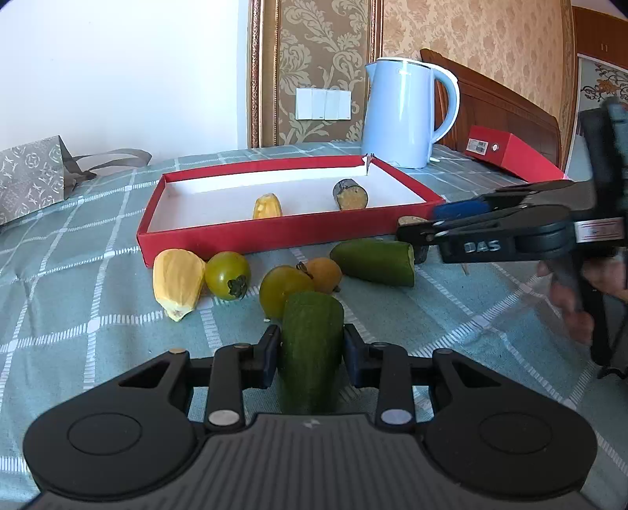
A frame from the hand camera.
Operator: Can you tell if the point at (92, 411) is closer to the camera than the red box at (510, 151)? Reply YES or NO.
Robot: YES
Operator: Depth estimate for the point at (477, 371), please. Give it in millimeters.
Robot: 78 mm
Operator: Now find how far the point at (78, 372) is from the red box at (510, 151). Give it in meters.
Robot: 0.865 m
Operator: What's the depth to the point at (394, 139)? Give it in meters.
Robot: 0.540 m
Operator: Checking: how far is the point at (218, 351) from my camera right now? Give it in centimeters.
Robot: 9.5 cm
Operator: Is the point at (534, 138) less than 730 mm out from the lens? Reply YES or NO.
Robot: NO
